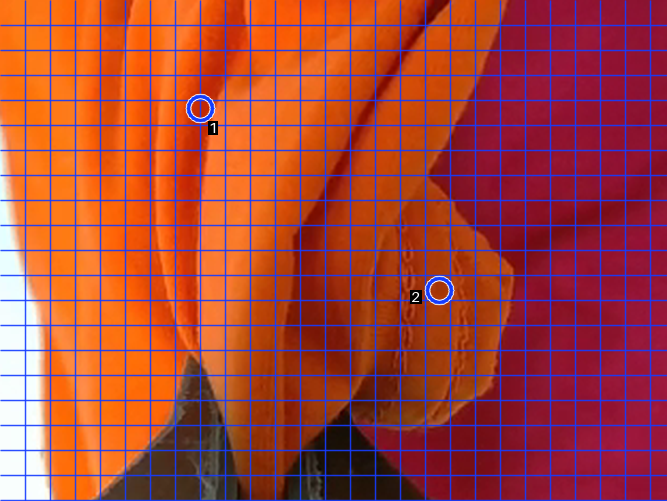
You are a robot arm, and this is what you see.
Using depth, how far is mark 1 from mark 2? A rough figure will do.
0.04m.

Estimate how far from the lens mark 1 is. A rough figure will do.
0.12m.

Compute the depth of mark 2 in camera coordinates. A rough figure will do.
0.12m.

